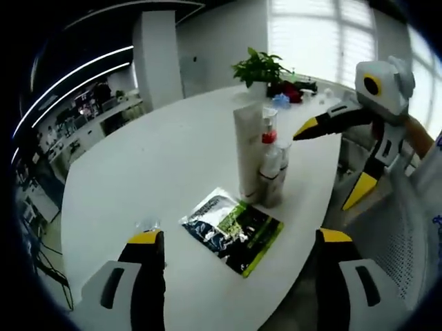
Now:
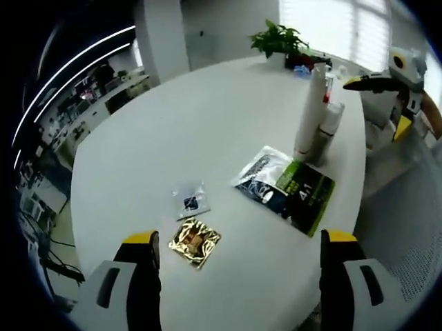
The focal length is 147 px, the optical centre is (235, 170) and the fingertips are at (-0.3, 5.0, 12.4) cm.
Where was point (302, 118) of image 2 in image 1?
[238, 164]
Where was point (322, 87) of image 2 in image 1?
[264, 128]
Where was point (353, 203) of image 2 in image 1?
[304, 245]
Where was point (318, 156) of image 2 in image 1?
[265, 198]
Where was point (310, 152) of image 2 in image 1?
[254, 194]
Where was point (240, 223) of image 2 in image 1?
[182, 257]
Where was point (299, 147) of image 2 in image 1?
[243, 190]
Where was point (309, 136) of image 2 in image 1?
[250, 180]
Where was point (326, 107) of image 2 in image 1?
[264, 150]
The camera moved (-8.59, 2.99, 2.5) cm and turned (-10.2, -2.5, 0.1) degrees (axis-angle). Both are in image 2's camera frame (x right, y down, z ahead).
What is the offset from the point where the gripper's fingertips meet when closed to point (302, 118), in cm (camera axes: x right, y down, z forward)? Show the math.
Same point in image 1: (238, 164)
Lens distortion: too large to triangulate
Estimated depth: about 19.2 cm
Right of the camera: about 10.1 cm
Down from the camera: about -7.7 cm
From the fingertips = (right, down, depth) - fingertips = (10.1, -7.7, 19.2) - (-0.3, 5.0, 12.4) = (10.4, -12.7, 6.8) cm
Would the fingertips close on that exact spot? no
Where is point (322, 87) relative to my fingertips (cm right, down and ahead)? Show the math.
Same point in image 1: (264, 128)
Lens distortion: too large to triangulate
Estimated depth: about 15.3 cm
Right of the camera: about 12.2 cm
Down from the camera: about -11.4 cm
From the fingertips = (right, down, depth) - fingertips = (12.2, -11.4, 15.3) - (-0.3, 5.0, 12.4) = (12.5, -16.4, 2.9) cm
Would the fingertips close on that exact spot? no
